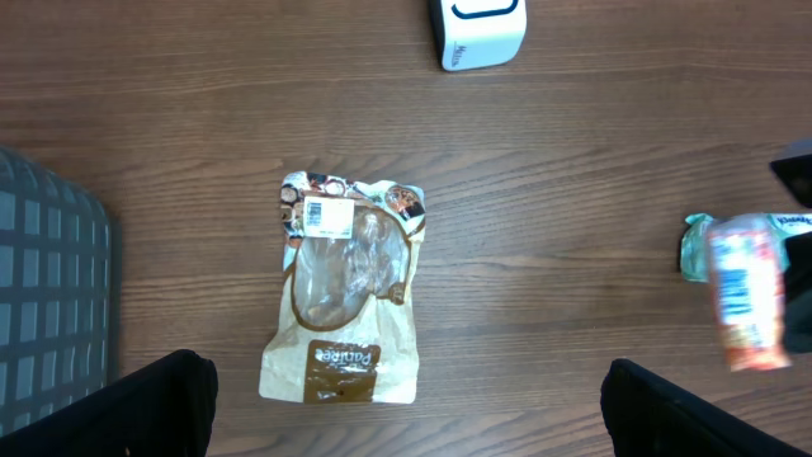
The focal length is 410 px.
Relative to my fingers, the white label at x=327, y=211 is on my left.
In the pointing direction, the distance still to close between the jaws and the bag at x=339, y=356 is 23.0 centimeters.
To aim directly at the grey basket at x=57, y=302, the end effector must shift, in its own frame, down.
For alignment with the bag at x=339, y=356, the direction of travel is left.
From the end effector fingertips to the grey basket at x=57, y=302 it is 34.5 centimeters.
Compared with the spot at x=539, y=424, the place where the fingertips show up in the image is higher.
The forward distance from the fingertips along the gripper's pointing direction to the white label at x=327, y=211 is 30.5 centimeters.
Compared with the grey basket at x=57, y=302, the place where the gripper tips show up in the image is lower.
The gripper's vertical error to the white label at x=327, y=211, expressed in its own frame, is 9.2 centimeters down.
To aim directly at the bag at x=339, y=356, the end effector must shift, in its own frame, down.
